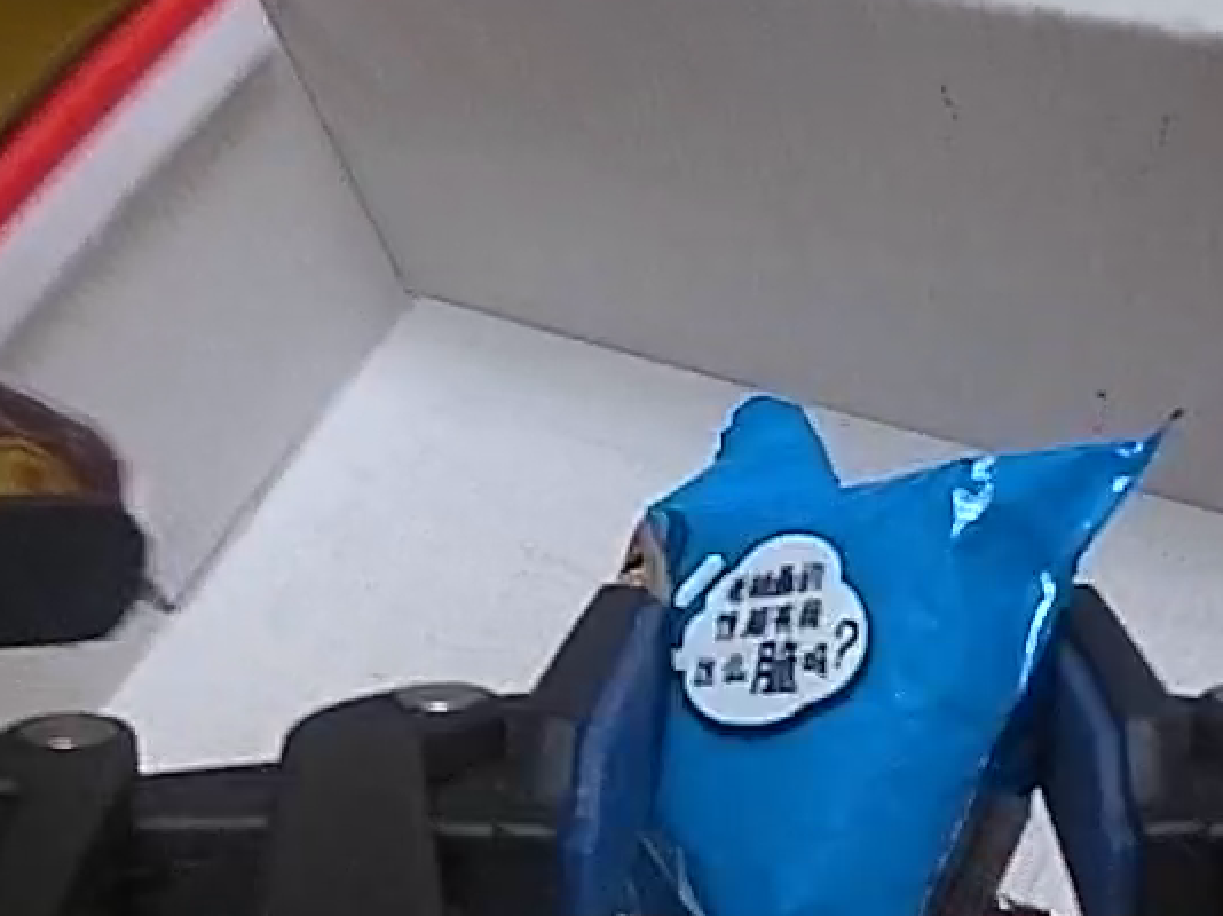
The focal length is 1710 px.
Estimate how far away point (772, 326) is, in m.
0.34
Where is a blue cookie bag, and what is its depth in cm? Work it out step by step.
Pixel: (855, 644)
Endpoints: (663, 641), (1024, 782)
Size in pixels = sqrt((1024 - 663)^2 + (782 - 641)^2) = 388 px
Real size: about 2.9 cm
Distance = focal length * real size / size in pixels = 1710 * 2.9 / 388 = 12.8 cm
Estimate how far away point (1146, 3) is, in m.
0.42
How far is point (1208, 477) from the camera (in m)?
0.30
